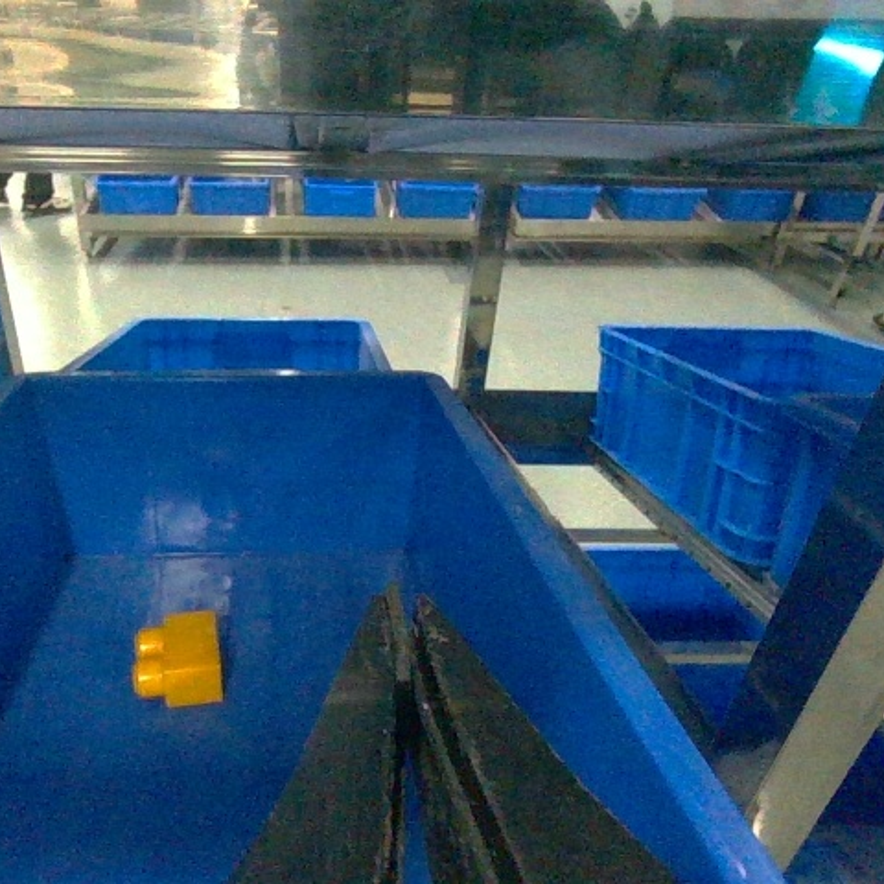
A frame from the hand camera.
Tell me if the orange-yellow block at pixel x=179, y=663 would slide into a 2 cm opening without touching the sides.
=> no
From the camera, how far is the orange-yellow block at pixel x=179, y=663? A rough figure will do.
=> 48 cm
